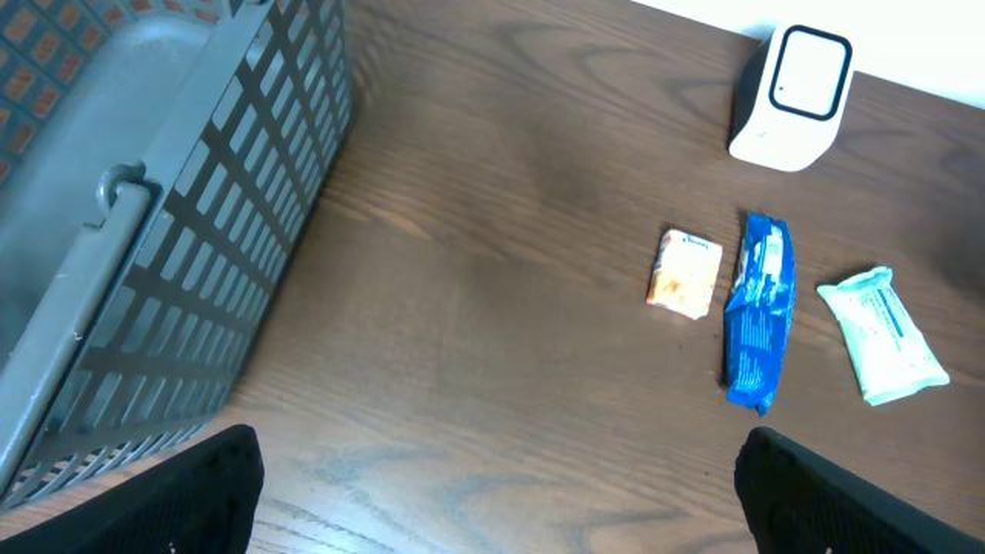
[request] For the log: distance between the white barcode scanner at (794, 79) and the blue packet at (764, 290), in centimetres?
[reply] 20.9 cm
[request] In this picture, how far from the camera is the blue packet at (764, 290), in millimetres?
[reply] 473 mm
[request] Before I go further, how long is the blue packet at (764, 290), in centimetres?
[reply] 18.3 cm
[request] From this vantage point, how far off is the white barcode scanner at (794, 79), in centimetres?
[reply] 48.2 cm
